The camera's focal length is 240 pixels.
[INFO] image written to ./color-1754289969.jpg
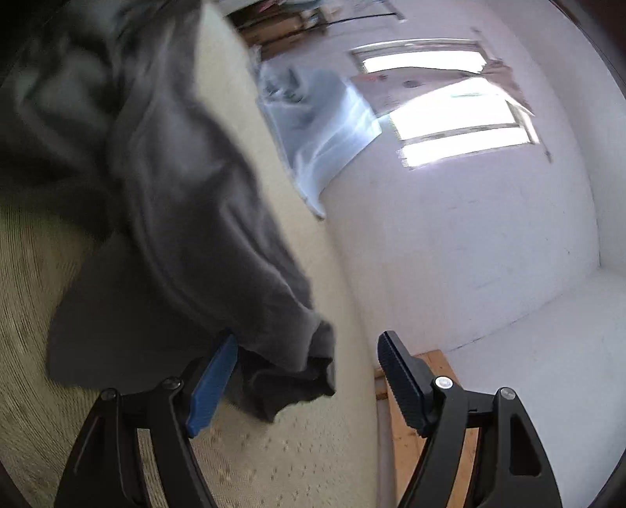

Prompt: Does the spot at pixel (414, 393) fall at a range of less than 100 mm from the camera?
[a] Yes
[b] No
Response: [a]

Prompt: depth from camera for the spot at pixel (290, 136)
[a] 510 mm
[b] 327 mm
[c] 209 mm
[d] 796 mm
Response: [d]

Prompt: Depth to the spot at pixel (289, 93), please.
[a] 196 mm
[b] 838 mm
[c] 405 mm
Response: [b]

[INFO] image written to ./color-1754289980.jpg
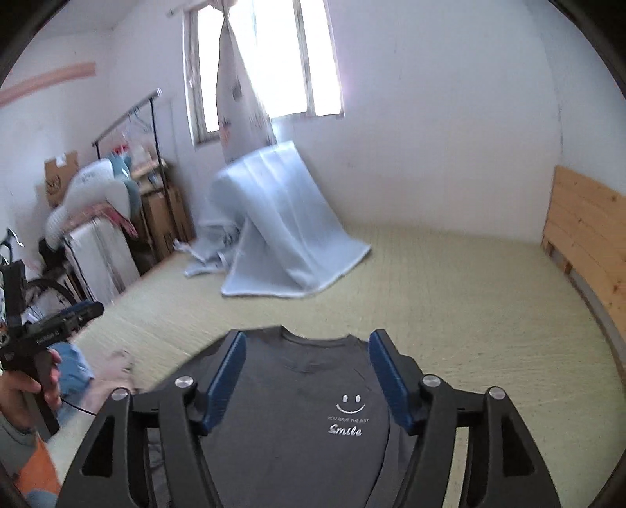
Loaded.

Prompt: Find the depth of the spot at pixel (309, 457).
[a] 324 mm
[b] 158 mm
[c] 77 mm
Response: [a]

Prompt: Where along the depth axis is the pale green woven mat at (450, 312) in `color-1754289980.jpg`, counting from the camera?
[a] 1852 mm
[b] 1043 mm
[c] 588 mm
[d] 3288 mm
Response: [c]

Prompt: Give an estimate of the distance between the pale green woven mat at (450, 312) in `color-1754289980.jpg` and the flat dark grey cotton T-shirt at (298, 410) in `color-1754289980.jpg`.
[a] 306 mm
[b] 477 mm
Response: [b]

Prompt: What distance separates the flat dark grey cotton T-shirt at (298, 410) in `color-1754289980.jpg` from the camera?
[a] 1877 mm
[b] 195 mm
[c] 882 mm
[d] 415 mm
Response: [d]

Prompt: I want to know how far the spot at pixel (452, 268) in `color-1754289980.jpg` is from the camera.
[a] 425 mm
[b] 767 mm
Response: [b]

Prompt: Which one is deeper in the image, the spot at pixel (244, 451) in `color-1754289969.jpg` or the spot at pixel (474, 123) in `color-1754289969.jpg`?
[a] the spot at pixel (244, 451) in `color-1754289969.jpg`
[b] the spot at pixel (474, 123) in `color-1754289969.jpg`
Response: [b]

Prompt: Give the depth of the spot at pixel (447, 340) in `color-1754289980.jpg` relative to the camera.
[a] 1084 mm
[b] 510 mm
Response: [b]

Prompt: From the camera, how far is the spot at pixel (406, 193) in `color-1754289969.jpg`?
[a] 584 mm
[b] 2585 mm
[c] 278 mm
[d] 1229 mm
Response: [d]

